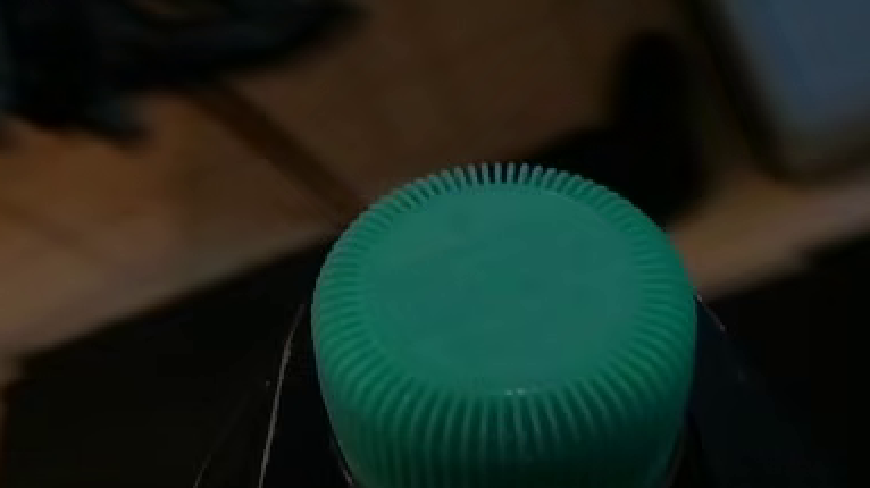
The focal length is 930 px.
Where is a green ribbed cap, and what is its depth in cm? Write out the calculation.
Position in the image: (505, 309)
Edges: (319, 365), (691, 365)
Apparent size = 691 - 319 = 372 px
True size ≈ 2.7 cm
Depth = focal length * true size / apparent size = 930 * 2.7 / 372 = 6.8 cm
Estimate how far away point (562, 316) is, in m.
0.07
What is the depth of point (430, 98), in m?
0.95
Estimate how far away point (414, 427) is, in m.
0.06
